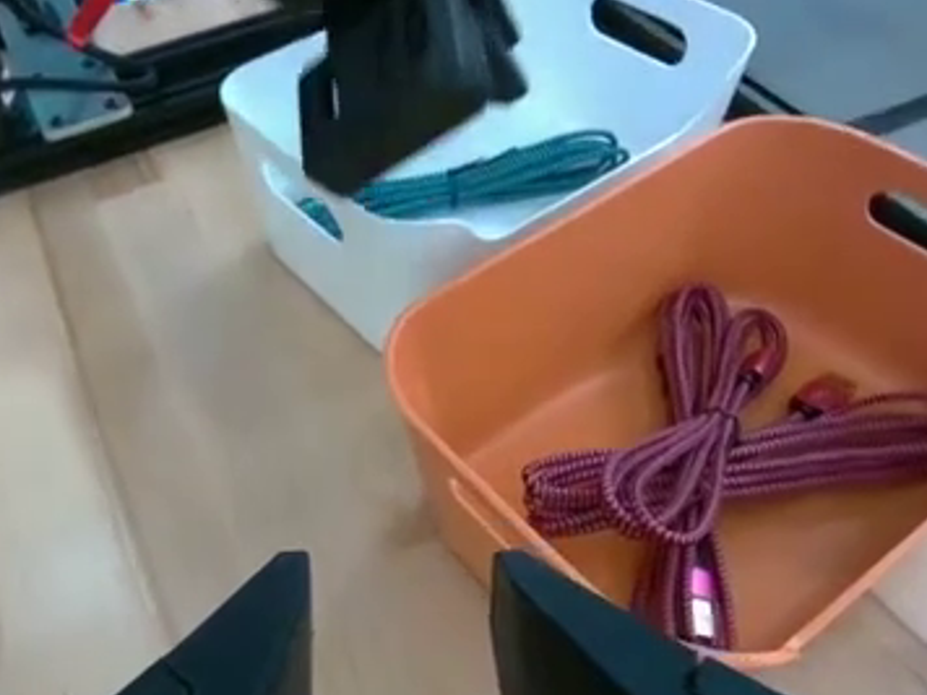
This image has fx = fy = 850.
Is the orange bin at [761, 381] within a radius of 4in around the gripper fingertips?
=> nope
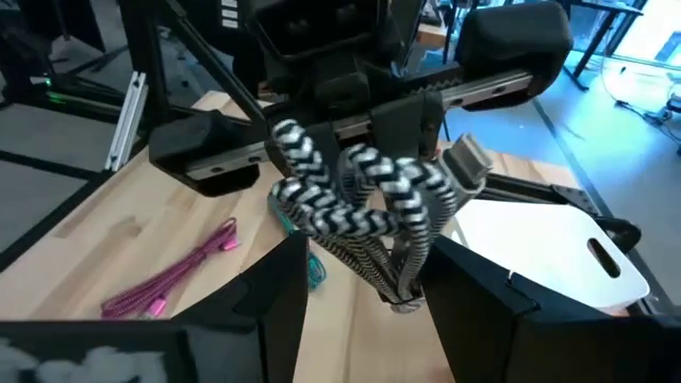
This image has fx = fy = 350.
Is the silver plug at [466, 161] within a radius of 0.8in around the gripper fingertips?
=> nope
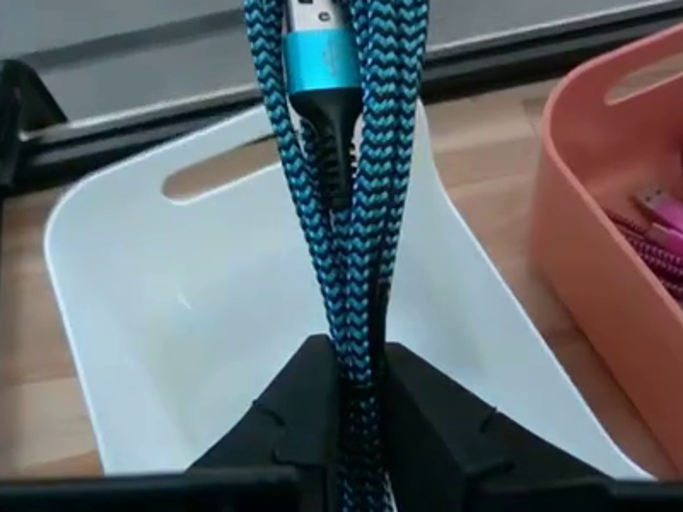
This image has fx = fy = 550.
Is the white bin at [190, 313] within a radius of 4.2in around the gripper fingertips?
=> nope
